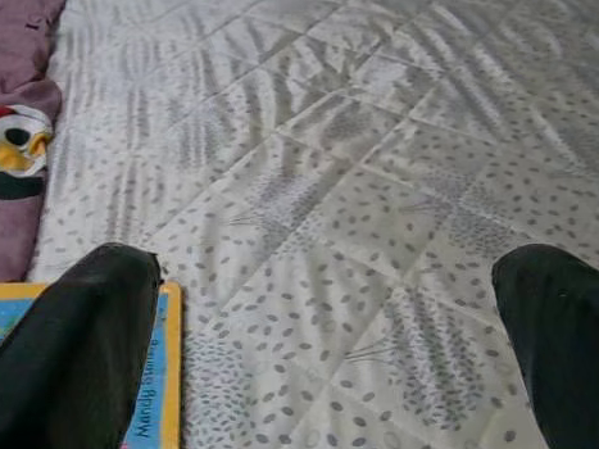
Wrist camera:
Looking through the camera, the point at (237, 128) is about 0.53 metres away.
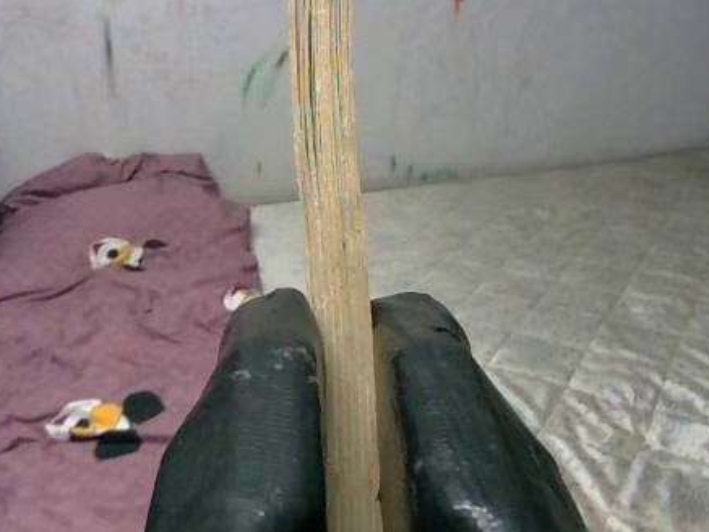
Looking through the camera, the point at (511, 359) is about 0.87 metres away.
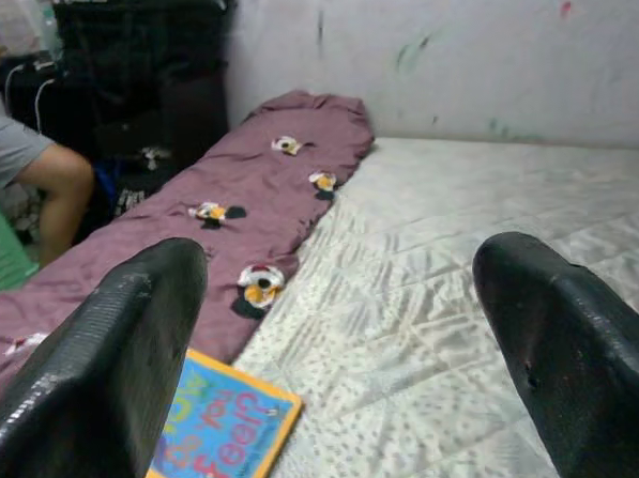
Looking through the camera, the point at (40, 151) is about 1.16 metres away.
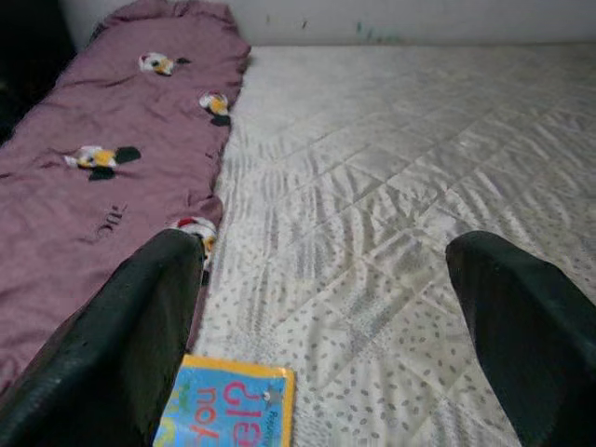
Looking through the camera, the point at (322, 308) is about 0.50 metres away.
